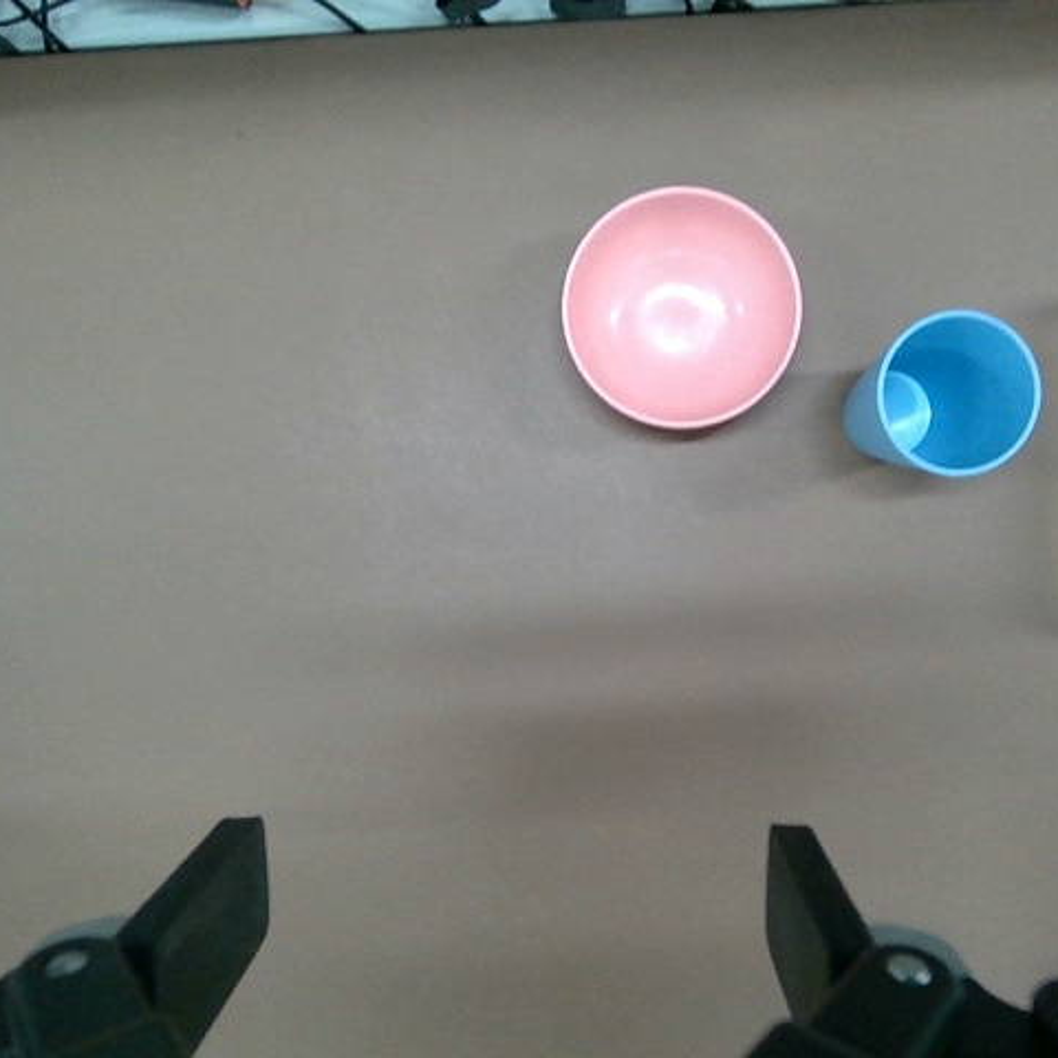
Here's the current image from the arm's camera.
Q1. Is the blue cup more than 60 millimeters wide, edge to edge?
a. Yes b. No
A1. a. Yes

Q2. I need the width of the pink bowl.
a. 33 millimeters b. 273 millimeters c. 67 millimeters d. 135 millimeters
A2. d. 135 millimeters

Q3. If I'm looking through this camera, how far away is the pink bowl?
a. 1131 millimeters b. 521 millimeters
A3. b. 521 millimeters

